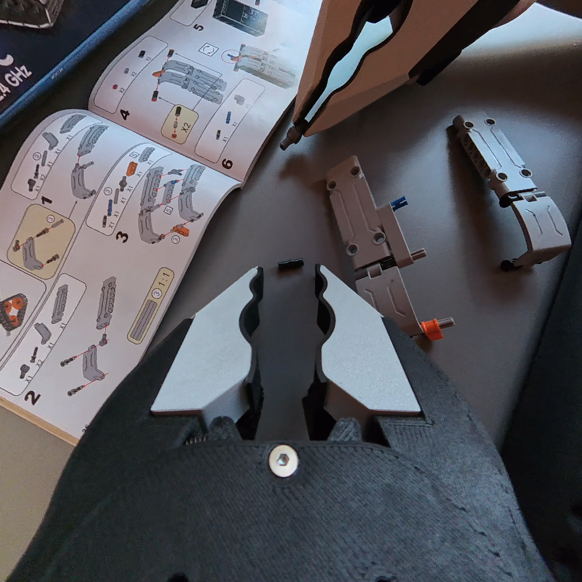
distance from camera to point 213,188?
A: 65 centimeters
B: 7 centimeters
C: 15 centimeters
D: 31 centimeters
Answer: C
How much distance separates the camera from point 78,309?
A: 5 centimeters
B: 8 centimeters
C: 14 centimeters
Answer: C
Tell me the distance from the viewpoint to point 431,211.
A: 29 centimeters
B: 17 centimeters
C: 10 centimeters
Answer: B
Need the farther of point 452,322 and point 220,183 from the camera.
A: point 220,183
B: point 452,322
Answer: A
